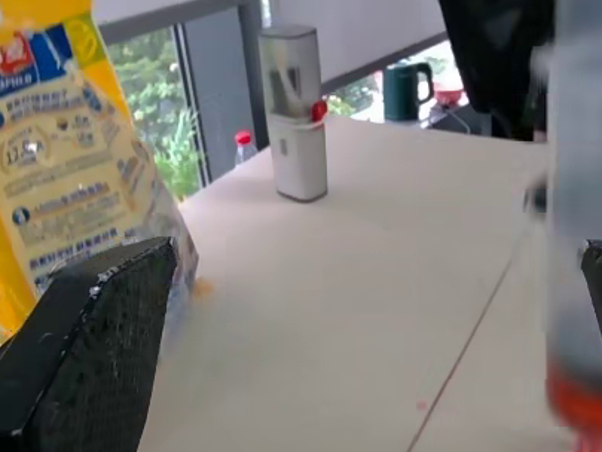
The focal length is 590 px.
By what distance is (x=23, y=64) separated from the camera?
0.346 metres

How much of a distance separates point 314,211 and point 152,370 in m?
0.583

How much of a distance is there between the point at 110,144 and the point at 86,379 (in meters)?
0.336

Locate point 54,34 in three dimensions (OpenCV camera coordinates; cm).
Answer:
(-17.4, -13.5, 41.6)

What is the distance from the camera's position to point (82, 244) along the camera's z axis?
1.239ft

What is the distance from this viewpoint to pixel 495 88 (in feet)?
3.734

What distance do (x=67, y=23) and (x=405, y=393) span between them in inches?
14.20

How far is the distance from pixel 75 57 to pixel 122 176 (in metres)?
0.112

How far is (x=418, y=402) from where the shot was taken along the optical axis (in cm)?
41.6

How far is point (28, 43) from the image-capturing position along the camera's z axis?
34.6 centimetres

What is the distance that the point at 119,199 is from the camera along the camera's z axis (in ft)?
1.254

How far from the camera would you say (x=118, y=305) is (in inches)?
3.09

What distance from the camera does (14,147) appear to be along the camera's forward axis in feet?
1.146

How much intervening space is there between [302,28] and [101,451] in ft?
1.938

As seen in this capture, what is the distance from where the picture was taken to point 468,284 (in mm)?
527

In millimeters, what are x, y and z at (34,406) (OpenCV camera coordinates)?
(-27, 18, 60)

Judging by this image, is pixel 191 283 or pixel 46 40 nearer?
pixel 46 40

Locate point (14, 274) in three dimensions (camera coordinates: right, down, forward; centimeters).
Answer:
(-17.3, 2.9, 36.1)

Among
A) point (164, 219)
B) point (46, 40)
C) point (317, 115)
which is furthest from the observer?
point (317, 115)

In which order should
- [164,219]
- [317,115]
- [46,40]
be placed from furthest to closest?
1. [317,115]
2. [164,219]
3. [46,40]

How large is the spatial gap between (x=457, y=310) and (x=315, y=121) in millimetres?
265

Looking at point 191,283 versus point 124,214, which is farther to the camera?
point 191,283

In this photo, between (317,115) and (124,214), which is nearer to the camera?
(124,214)
